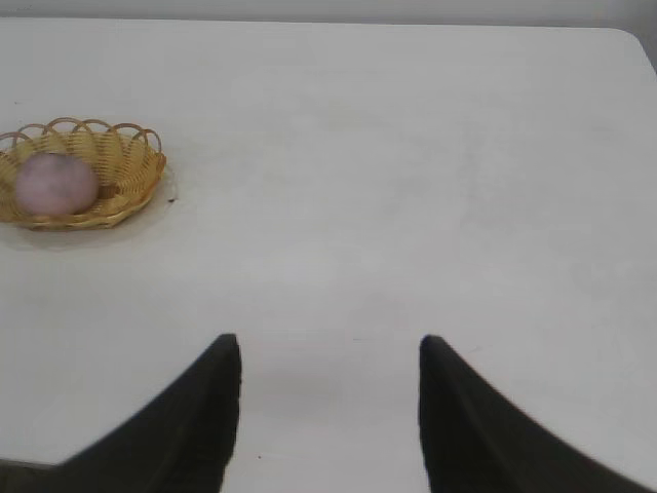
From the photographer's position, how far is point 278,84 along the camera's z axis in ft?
1.92

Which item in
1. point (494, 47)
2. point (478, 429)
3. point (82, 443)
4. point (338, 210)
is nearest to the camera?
point (478, 429)

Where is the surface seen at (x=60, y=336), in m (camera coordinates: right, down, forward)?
(-0.197, 0.073, 0.385)

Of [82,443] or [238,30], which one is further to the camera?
[238,30]

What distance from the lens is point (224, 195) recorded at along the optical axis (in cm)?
47.4

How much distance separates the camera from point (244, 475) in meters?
0.32

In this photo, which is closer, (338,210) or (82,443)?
(82,443)

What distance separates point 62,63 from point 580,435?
64.0 centimetres

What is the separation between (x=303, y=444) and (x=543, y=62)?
1.612ft

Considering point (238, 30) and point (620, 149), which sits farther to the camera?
point (238, 30)

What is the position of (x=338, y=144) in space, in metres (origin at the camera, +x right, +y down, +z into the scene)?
(0.006, -0.089, 0.516)

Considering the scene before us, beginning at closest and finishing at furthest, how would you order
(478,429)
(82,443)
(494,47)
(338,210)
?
1. (478,429)
2. (82,443)
3. (338,210)
4. (494,47)

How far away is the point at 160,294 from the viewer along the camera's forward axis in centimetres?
40.6

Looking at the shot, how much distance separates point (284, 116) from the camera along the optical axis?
0.55 m

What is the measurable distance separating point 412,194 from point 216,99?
0.812 ft

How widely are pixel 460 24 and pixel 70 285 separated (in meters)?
0.54

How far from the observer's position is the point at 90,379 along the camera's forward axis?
1.188 feet

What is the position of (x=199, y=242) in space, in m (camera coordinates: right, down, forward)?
(-0.110, 0.006, 0.439)

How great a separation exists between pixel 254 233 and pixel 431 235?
0.487 feet

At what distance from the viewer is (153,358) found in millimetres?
371

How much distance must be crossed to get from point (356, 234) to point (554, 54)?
0.35 metres

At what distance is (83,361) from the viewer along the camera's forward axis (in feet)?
1.22

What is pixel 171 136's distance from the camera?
1.743 ft
